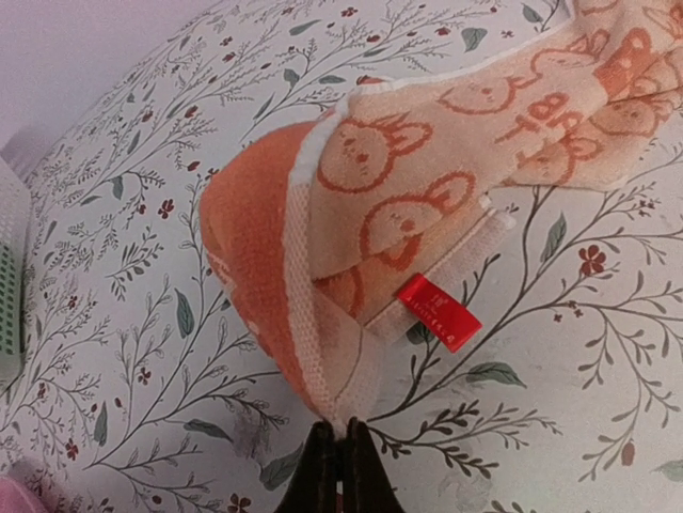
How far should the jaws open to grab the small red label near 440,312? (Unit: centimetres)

1.6 centimetres

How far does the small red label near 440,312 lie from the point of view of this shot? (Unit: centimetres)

14.5 centimetres

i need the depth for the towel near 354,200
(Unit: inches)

7.0 inches

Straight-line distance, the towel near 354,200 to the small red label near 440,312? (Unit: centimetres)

6.9 centimetres

